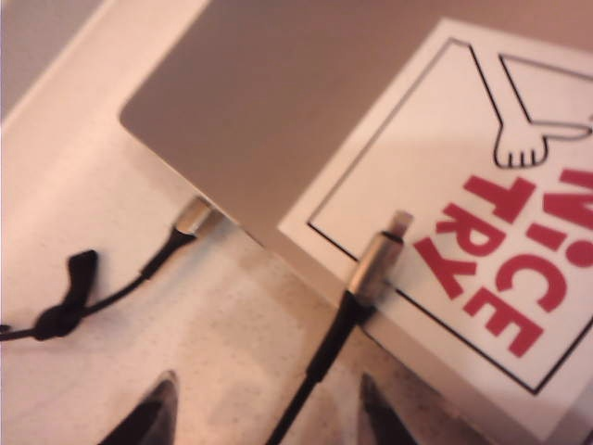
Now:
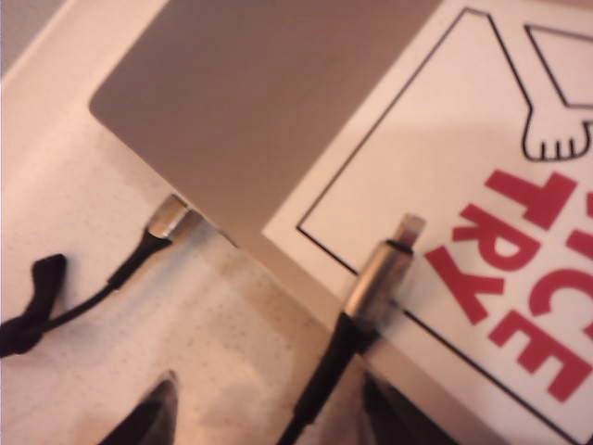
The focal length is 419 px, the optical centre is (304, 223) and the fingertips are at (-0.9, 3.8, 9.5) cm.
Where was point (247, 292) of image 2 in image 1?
[263, 280]
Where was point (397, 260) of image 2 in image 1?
[390, 248]
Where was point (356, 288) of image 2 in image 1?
[356, 272]
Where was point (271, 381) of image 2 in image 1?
[284, 354]
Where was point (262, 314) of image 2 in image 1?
[276, 300]
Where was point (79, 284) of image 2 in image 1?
[111, 276]
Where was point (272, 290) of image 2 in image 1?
[286, 277]
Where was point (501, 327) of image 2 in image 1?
[473, 301]
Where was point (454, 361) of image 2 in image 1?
[435, 328]
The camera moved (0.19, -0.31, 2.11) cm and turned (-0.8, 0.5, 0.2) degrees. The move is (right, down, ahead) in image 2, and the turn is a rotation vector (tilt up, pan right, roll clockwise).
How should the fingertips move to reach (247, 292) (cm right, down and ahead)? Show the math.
In image 1: (263, 280)
Lens distortion: small
Corrected for the turn = (263, 280) rotated by (0.8, -0.5, -0.2) degrees = (260, 274)
Shift in y = 274 - 292 = -18 px
Pixels from centre = 274 - 223 = 51 px
Depth = (focal length × move down - pixels from centre × move ahead) / shift = (419 × (-0.31) - 51 × 2.11) / (-18) = (-129.89 - 107.61) / (-18) = -237.5 / (-18) = 13.2 cm
Right of the camera = (x - centre x) × depth / focal length = (247 - 304) × 13.2 / 419 = -1.8 cm
Down from the camera = (y - centre y) × depth / focal length = (292 - 223) × 13.2 / 419 = 2.2 cm
Offset = (right, down, depth) - fingertips = (-1.8, 2.2, 13.2) - (-0.9, 3.8, 9.5) = (-0.9, -1.6, 3.7) cm
Is that point where the fingertips would close? no
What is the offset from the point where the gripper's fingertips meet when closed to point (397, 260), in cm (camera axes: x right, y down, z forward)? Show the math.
In image 1: (390, 248)
Lens distortion: small
Corrected for the turn = (390, 248) rotated by (0.8, -0.5, -0.2) degrees = (386, 242)
Shift in y = 242 - 260 = -18 px
Pixels from centre = 242 - 223 = 19 px
Depth = (focal length × move down - pixels from centre × move ahead) / shift = (419 × (-0.31) - 19 × 2.11) / (-18) = (-129.89 - 40.09) / (-18) = -169.98 / (-18) = 9.4 cm
Right of the camera = (x - centre x) × depth / focal length = (397 - 304) × 9.4 / 419 = 2.1 cm
Down from the camera = (y - centre y) × depth / focal length = (260 - 223) × 9.4 / 419 = 0.8 cm
Offset = (right, down, depth) - fingertips = (2.1, 0.8, 9.4) - (-0.9, 3.8, 9.5) = (3.0, -3.0, -0.1) cm
Is that point where the fingertips would close? no
